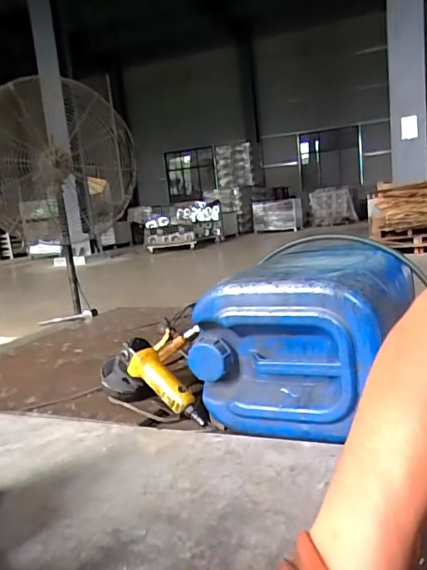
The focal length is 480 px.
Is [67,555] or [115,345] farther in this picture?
[115,345]

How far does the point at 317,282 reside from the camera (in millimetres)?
635

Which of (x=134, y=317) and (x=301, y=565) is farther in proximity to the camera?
(x=134, y=317)

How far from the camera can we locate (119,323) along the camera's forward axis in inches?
60.59

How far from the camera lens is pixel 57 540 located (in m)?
0.51

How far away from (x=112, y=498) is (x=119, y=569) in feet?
0.42

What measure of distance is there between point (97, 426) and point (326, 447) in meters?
0.37

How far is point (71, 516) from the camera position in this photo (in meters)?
0.55

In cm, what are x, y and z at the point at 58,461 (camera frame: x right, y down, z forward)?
(-21.9, 25.0, 68.5)

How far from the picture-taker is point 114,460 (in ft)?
2.20

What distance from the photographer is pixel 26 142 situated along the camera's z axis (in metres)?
2.19

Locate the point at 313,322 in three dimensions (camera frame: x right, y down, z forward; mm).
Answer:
(132, 50, 627)

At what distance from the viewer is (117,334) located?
54.95 inches

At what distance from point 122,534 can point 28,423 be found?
0.41m

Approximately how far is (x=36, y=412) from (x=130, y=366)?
0.669 feet

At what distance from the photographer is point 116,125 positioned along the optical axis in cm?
213.0

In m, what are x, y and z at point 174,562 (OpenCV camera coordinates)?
(-0.037, 0.262, 0.452)

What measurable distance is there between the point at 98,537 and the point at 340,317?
0.38 m

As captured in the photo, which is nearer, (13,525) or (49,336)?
(13,525)

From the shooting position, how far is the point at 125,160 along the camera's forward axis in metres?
2.36

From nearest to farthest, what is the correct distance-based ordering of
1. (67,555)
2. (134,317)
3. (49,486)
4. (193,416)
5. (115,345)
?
(67,555), (49,486), (193,416), (115,345), (134,317)

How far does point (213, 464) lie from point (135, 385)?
278 millimetres

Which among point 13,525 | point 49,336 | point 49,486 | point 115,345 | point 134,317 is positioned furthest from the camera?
point 134,317
